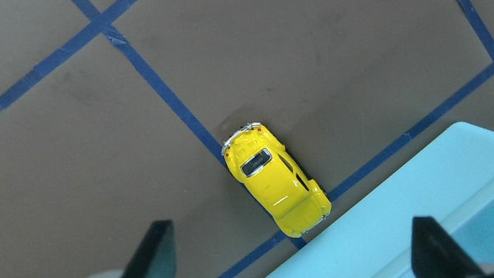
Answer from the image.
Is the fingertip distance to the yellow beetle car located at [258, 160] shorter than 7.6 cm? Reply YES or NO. NO.
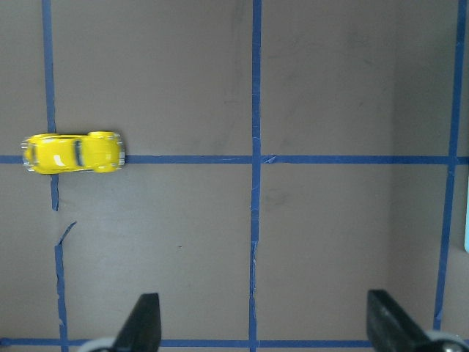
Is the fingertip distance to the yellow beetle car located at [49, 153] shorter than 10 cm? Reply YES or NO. NO.
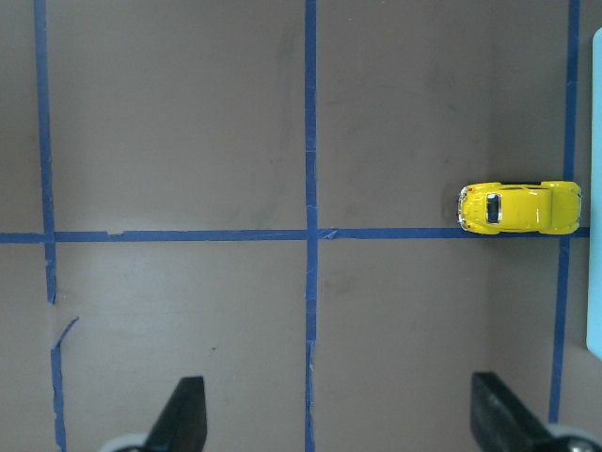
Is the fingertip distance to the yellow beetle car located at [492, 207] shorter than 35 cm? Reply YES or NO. YES.
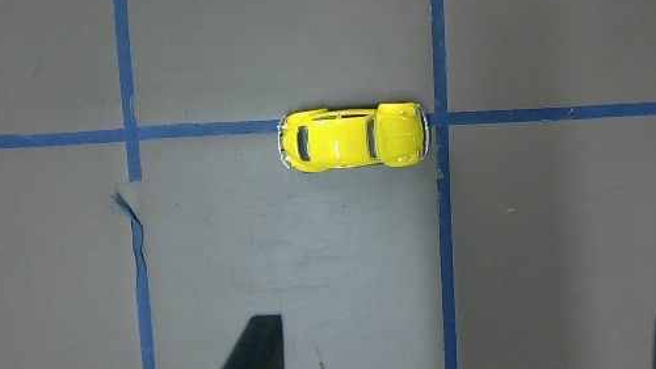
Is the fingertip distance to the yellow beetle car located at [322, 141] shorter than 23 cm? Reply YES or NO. NO.
